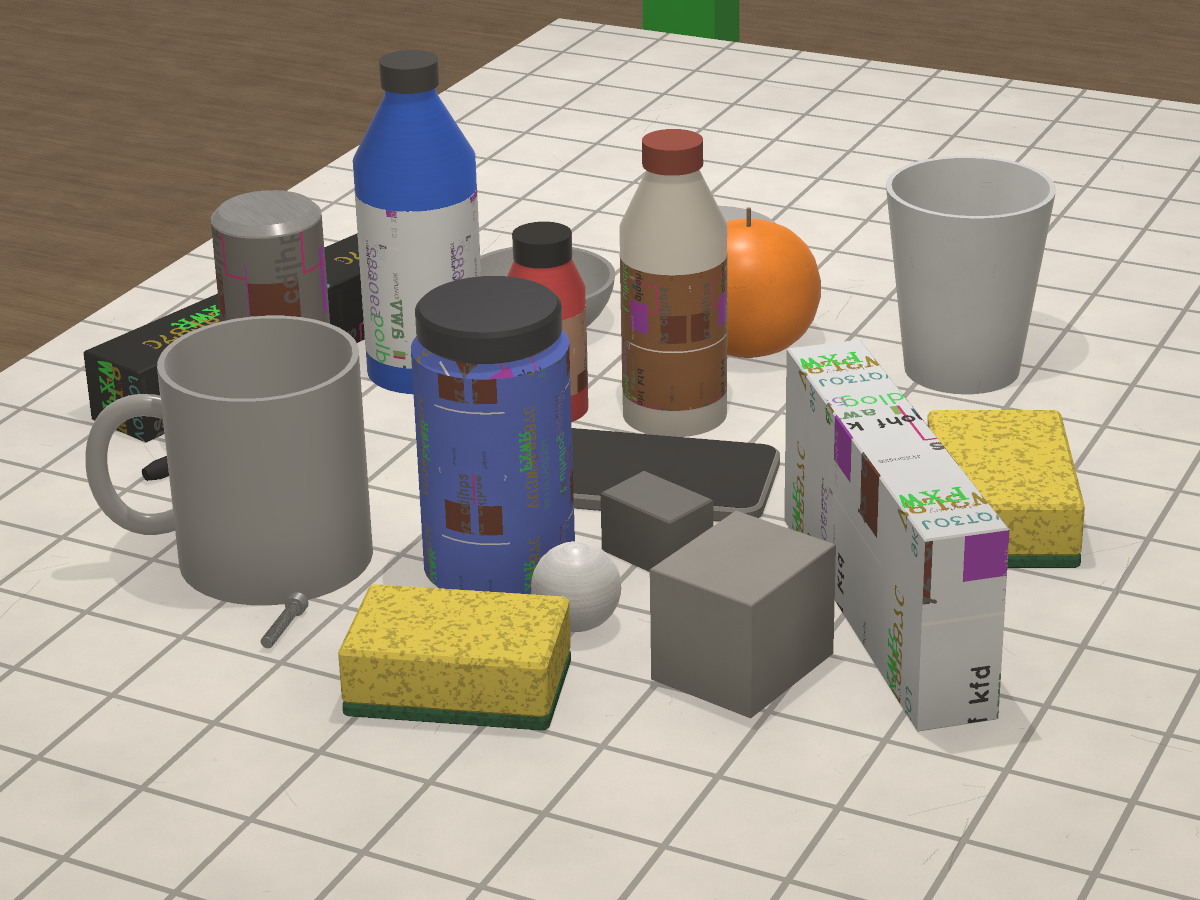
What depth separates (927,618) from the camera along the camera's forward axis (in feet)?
3.42

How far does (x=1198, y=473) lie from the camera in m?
1.26

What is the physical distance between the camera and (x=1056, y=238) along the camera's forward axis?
152.8 cm

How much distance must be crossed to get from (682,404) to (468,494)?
0.20m

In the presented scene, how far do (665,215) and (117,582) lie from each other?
31.7 cm

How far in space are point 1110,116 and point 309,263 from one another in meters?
0.69

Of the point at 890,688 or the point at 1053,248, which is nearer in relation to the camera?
the point at 890,688

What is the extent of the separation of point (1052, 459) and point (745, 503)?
0.477 ft

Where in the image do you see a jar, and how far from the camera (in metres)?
(492,431), 1.119 metres

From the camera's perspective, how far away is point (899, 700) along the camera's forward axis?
1.09 meters

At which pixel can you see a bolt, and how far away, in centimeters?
(285, 618), 114.7 centimeters

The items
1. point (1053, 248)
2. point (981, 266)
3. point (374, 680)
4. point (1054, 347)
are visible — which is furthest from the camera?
point (1053, 248)

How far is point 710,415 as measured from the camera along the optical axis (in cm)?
131.2

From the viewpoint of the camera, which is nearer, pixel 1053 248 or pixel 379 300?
pixel 379 300

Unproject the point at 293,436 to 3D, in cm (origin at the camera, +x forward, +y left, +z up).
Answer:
(113.6, 13.5, 0.6)

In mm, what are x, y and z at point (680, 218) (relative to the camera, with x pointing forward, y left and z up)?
(1262, -39, 113)

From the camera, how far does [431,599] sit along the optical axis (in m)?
1.11

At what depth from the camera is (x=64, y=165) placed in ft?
13.01

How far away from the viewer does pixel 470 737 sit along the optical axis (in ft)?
3.52
